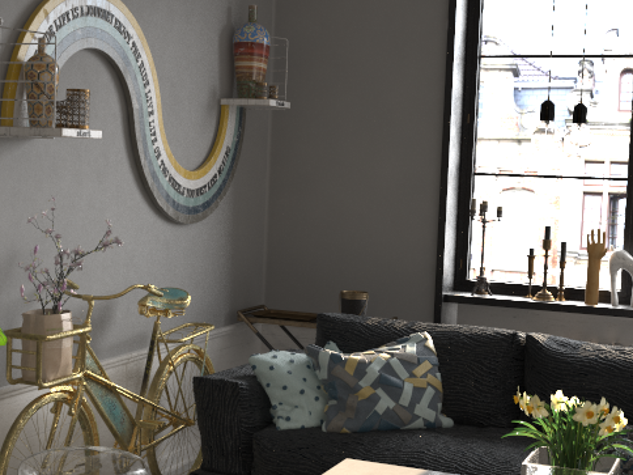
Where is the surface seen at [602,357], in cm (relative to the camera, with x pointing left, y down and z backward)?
(-109, 46, -448)

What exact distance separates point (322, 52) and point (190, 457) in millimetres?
2152

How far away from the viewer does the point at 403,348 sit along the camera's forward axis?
4622 millimetres

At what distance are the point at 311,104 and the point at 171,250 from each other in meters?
1.29

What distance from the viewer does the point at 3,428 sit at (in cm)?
404

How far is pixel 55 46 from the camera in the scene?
3800 mm

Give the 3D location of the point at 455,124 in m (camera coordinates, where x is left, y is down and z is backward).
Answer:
(-0.69, -0.56, -5.81)

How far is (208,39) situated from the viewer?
5379 millimetres

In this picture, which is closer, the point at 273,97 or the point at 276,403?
the point at 276,403

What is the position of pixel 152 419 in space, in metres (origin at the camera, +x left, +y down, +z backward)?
(0.66, 0.73, -4.63)

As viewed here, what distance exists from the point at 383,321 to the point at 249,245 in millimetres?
1288

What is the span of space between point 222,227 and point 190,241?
35 cm

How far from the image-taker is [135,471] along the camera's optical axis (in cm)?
372

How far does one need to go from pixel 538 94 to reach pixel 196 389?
1302 inches

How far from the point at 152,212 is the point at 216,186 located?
561 mm

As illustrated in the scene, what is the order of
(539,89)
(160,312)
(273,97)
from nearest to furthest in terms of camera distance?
(160,312) → (273,97) → (539,89)

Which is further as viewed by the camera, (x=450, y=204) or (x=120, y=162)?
(x=450, y=204)

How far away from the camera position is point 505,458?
13.6 feet

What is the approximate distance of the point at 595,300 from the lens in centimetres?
561

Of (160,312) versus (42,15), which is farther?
(160,312)

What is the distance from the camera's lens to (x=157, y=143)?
16.1 feet

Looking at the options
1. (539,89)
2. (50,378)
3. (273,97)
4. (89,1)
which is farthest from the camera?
(539,89)

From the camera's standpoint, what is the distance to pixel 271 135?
6.10 m
